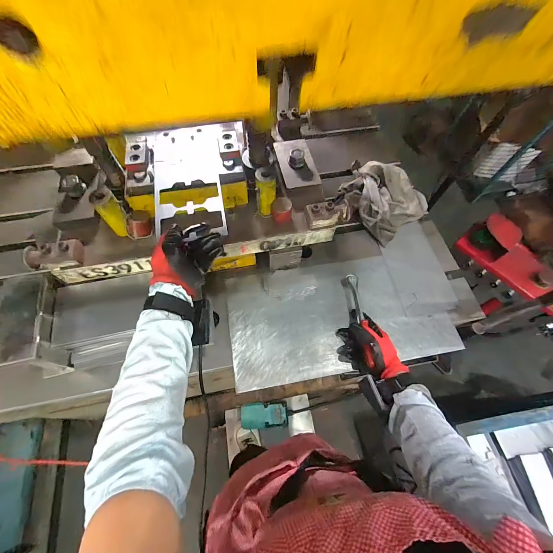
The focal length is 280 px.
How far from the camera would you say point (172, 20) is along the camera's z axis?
153mm

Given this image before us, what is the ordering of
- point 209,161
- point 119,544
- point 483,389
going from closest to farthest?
point 119,544, point 209,161, point 483,389

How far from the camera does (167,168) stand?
540 millimetres

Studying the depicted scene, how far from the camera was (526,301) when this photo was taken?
38.97 inches

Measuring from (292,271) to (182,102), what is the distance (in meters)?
0.516

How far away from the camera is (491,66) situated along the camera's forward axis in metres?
0.209

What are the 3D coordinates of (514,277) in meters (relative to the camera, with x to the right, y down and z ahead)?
(0.849, 0.005, 0.983)

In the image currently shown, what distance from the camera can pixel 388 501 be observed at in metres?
0.243

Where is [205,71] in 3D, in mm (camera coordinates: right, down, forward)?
(-46, -132, 177)

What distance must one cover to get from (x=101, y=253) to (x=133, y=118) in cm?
45.7

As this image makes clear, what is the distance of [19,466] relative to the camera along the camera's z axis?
1085 millimetres

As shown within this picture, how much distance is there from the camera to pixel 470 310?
0.658 metres

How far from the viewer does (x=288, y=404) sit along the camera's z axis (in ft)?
4.294

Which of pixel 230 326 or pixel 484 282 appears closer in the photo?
pixel 230 326

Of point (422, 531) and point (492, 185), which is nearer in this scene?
point (422, 531)

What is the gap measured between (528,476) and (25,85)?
1.670 m

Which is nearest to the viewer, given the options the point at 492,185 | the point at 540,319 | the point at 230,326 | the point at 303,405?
the point at 230,326

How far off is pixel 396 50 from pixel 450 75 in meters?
0.055

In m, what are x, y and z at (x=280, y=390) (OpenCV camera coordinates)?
(0.017, 0.511, 1.236)

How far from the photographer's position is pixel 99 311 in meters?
0.567

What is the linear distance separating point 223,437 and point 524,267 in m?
1.386

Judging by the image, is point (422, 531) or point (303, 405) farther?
point (303, 405)

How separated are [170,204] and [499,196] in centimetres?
269.5
